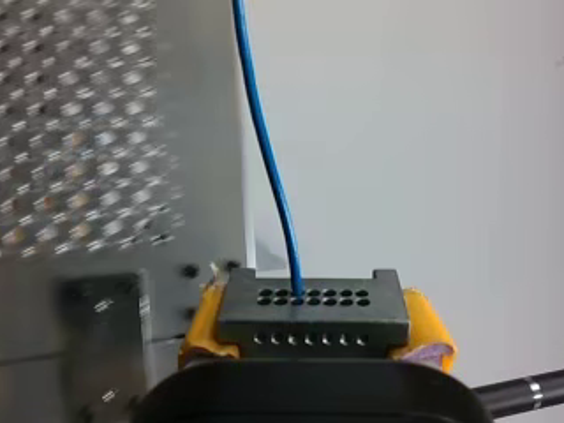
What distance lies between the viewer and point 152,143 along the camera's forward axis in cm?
37.4

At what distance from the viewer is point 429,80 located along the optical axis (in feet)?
1.40

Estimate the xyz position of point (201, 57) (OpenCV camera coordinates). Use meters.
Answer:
(-0.056, -0.109, 0.382)

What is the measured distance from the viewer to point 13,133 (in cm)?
35.4

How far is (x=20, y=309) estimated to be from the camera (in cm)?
35.3

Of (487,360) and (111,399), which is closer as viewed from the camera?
(111,399)

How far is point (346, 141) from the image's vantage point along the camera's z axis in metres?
0.41

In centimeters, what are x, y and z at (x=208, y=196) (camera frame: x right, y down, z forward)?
(-5.2, -1.1, 38.2)

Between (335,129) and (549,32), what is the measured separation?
216 mm

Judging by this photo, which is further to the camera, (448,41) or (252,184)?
(448,41)

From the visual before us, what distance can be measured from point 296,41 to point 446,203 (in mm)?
176

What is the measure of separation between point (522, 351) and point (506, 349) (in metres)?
0.02

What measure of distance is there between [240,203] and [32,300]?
0.15 m

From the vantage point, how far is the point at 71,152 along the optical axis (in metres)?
0.36

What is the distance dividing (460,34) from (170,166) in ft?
0.85

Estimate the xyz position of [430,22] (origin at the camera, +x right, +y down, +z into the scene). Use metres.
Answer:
(0.120, -0.153, 0.428)

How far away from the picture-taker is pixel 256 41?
1.291ft

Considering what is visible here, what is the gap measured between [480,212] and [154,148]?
0.878 ft

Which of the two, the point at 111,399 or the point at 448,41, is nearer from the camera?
the point at 111,399

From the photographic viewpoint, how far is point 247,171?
1.286 ft

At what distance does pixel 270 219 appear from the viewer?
40.5cm
